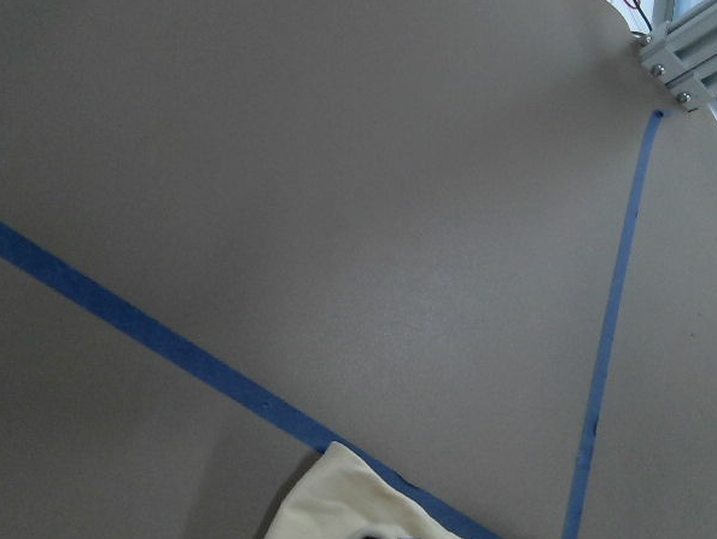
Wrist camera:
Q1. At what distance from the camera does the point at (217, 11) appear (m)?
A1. 0.266 m.

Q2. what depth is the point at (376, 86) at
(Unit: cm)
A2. 30.2 cm.

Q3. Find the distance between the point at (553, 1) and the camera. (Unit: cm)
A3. 41.4 cm.

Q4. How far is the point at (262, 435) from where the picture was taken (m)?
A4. 0.216 m.

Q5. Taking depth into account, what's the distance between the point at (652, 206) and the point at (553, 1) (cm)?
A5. 16.6 cm.

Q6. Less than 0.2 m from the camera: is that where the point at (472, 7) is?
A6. No.

